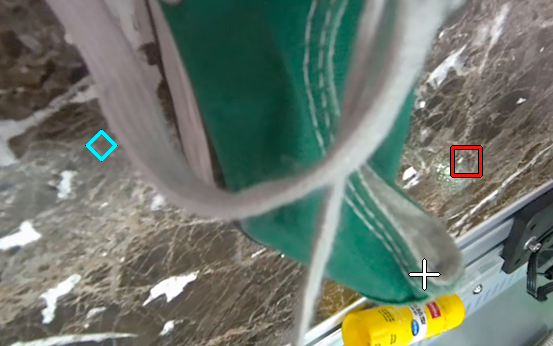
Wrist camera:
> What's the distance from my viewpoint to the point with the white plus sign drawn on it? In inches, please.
Approximately 3.5 inches
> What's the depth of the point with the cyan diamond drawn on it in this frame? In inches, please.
Approximately 4.1 inches
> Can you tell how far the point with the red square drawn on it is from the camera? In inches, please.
Approximately 8.1 inches
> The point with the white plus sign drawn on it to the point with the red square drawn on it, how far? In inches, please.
Approximately 5.5 inches
